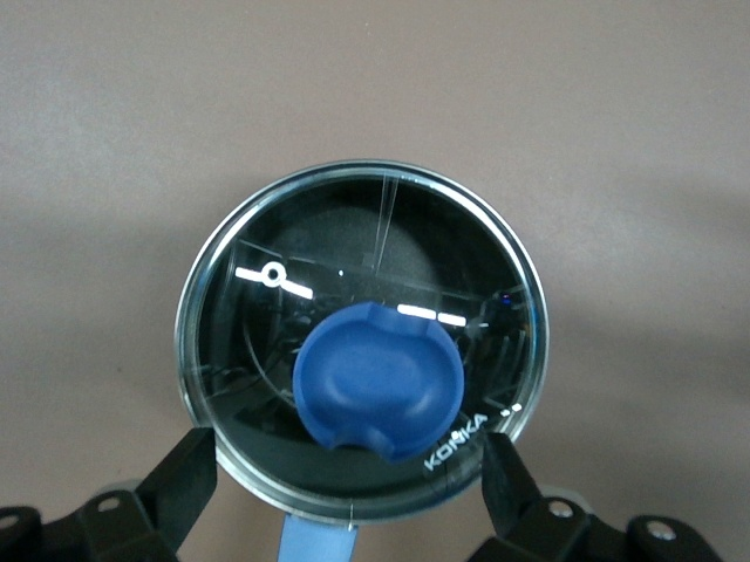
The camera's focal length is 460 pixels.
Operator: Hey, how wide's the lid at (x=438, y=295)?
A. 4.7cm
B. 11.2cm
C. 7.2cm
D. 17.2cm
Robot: D
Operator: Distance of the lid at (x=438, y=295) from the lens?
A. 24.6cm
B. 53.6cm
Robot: A
